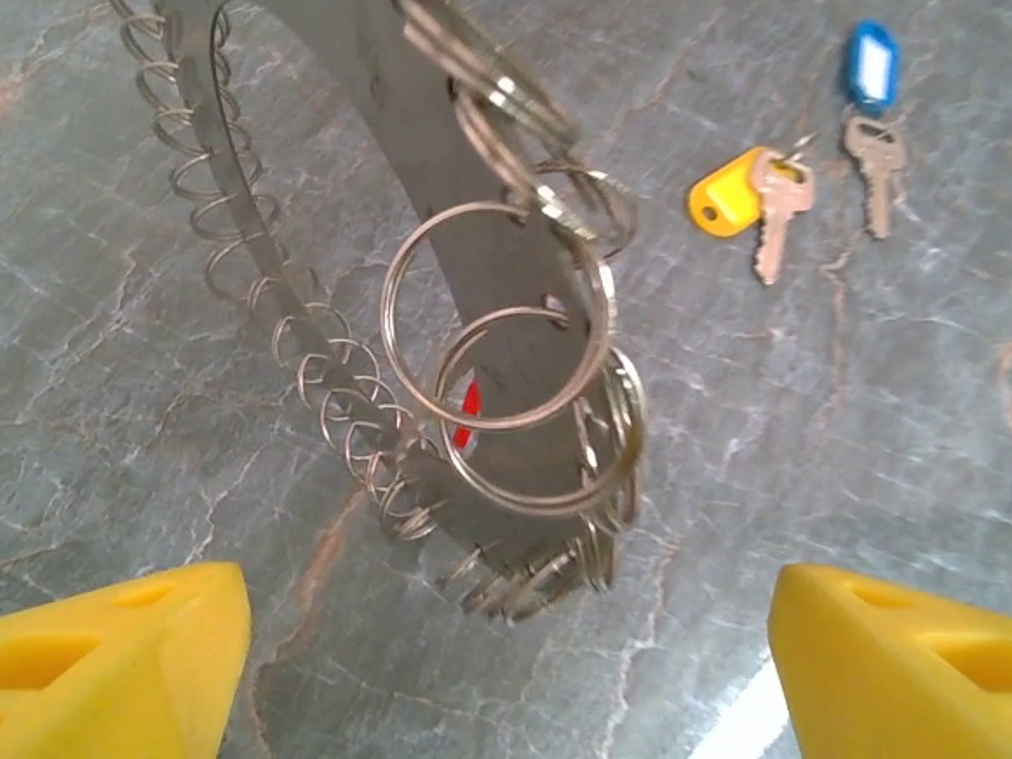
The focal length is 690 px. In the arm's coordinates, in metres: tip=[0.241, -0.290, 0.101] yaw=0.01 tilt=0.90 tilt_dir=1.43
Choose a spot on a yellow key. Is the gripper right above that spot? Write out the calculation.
Yellow key: at (723, 202)
Spot straight below the gripper: (449, 626)
Gap right in the image ≈ 0.090 m
Gap up in the image ≈ 0.134 m
Image right, in the arm's axes = (cos(yaw), sin(yaw)) = (cos(0.01), sin(0.01)) = (1.000, 0.010)
Image up, in the arm's axes = (-sin(yaw), cos(yaw)) = (-0.010, 1.000)
Move = gap right × image right + gap up × image up = 0.090 × (1.000, 0.010) + 0.134 × (-0.010, 1.000) = (0.089, 0.135) m
Target = tip + move = (0.241, -0.290) + (0.089, 0.135) = (0.330, -0.155) m
Distance to move = √(0.089² + 0.135²) = 0.162 m
Lined up (within 0.02 m)? 0.162 ≥ 0.02, so no
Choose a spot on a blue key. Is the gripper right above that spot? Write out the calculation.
Blue key: at (875, 53)
Spot straight below the gripper: (449, 626)
Gap right in the image ≈ 0.166 m
Gap up in the image ≈ 0.214 m
Image right, in the arm's axes = (cos(yaw), sin(yaw)) = (cos(0.01), sin(0.01)) = (1.000, 0.010)
Image up, in the arm's axes = (-sin(yaw), cos(yaw)) = (-0.010, 1.000)
Move = gap right × image right + gap up × image up = 0.166 × (1.000, 0.010) + 0.214 × (-0.010, 1.000) = (0.164, 0.216) m
Target = tip + move = (0.241, -0.290) + (0.164, 0.216) = (0.405, -0.074) m
Distance to move = √(0.164² + 0.216²) = 0.271 m
Lined up (within 0.02 m)? 0.271 ≥ 0.02, so no
